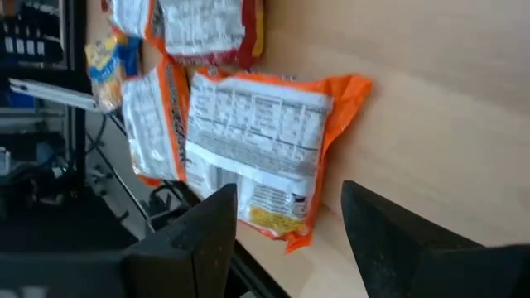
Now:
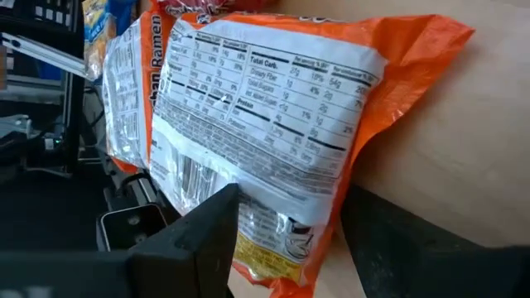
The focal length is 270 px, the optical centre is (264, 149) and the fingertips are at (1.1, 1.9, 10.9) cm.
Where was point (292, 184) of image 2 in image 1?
[292, 173]
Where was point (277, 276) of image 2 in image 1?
[289, 230]
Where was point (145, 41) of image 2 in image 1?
[163, 85]
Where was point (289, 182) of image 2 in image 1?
[290, 173]
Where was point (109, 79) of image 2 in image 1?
[133, 115]
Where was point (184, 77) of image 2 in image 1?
[210, 115]
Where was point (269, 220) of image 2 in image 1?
[280, 197]
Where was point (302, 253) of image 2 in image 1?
[302, 213]
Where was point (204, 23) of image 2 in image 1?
[218, 78]
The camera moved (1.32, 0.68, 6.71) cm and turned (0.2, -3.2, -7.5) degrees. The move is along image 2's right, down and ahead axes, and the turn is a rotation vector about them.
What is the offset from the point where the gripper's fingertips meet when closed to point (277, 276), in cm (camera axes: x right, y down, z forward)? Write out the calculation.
Match in image 1: (289, 230)
Lens distortion: small
With the camera's turn undone = (289, 230) rotated by (-0.2, 3.2, 7.5) degrees = (293, 235)
Disparity in y = 235 − 276 = -41 px
Pixels from centre = 235 − 149 = 86 px
Depth = (focal length × move down − pixels from centre × move ahead) ÷ disparity = (270 × 0.68 − 86 × 6.71) ÷ (-41) = (183.6 − 577.06) ÷ (-41) = -393.46 ÷ (-41) = 9.6 cm
Right of the camera = (x − centre x) × depth ÷ focal length = (277 − 264) × 9.6 ÷ 270 = 0.5 cm
Down from the camera = (y − centre y) × depth ÷ focal length = (276 − 149) × 9.6 ÷ 270 = 4.5 cm
Offset = (right, down, depth) − fingertips = (0.5, 4.5, 9.6) − (1.1, 1.9, 10.9) = (-0.6, 2.6, -1.3) cm
Between the fingers? no
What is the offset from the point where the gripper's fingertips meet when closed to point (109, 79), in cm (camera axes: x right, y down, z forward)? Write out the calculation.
Match in image 1: (133, 115)
Lens distortion: small
With the camera's turn undone = (133, 115) rotated by (-0.2, 3.2, 7.5) degrees = (156, 101)
Disparity in x = 156 − 109 = 47 px
Pixels from centre = 156 − 264 = -108 px
Depth = (focal length × move right − pixels from centre × move ahead) ÷ disparity = (270 × 1.32 − (-108) × 6.71) ÷ 47 = (356.4 − (-724.68)) ÷ 47 = 1081.08 ÷ 47 = 23.0 cm
Right of the camera ≈ -13.4 cm
Down from the camera ≈ -6.0 cm
Offset = (right, down, depth) − fingertips = (-13.4, -6.0, 23.0) − (1.1, 1.9, 10.9) = (-14.5, -7.9, 12.1) cm
Between the fingers? no
